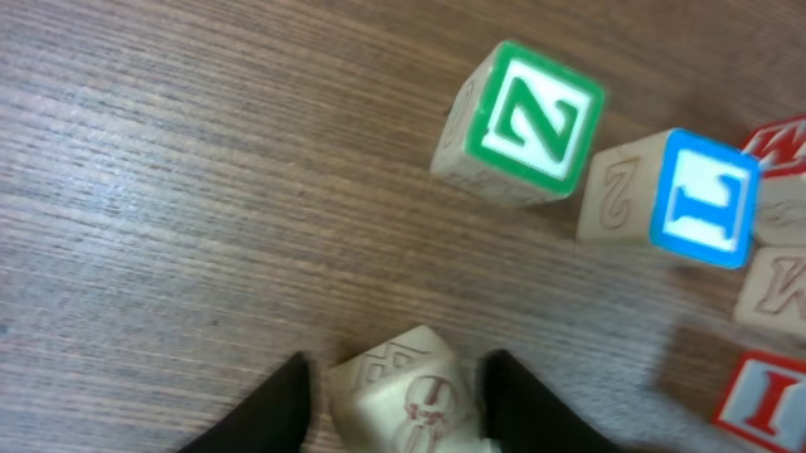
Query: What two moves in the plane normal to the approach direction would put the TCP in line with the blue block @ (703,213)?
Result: 3.1 inches right; 1.2 inches up
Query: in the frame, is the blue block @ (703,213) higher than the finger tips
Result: Yes
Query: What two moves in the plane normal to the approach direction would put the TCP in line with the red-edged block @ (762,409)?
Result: 4.4 inches right; 1.3 inches down
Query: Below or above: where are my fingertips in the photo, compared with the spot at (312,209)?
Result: Below
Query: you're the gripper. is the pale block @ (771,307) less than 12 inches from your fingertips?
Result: Yes
